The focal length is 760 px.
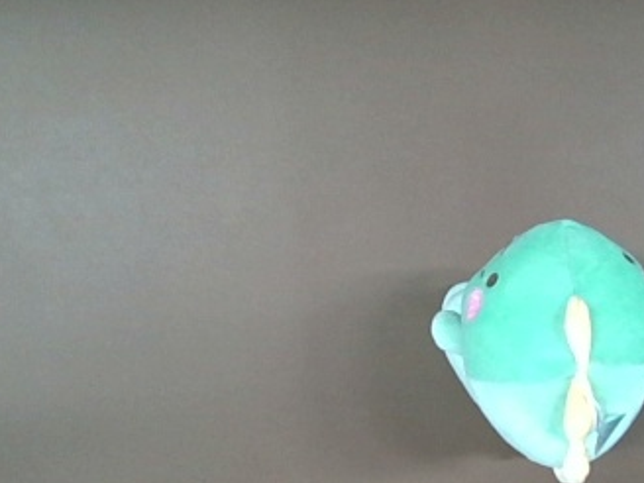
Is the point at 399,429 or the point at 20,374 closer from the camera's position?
the point at 399,429

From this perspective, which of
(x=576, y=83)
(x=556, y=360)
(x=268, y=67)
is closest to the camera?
(x=556, y=360)

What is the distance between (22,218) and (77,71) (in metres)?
0.111

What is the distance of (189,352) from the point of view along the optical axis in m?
0.559

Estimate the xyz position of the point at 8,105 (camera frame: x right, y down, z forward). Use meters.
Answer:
(-0.218, -0.094, 0.581)

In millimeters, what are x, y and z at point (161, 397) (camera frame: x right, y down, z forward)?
(-115, 114, 563)

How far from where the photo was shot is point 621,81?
51.3 centimetres

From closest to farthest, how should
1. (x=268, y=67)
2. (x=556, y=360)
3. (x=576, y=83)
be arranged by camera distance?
(x=556, y=360), (x=576, y=83), (x=268, y=67)

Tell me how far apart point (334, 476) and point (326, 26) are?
0.317m

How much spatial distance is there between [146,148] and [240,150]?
67mm

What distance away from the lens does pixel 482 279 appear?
1.280 feet

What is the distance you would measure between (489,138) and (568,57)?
0.076m

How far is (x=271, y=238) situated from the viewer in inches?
21.67

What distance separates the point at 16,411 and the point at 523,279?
40.2 cm

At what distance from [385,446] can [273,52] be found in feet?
0.946

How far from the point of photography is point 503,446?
1.715 ft

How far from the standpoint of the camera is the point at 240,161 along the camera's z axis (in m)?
0.554

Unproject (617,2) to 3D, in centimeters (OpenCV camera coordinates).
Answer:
(20.1, -16.2, 51.4)

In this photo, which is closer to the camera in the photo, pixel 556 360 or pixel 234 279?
pixel 556 360

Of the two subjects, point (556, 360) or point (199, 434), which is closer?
point (556, 360)

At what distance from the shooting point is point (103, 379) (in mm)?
569

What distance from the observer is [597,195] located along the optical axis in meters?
0.514

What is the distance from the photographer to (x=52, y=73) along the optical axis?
0.576m
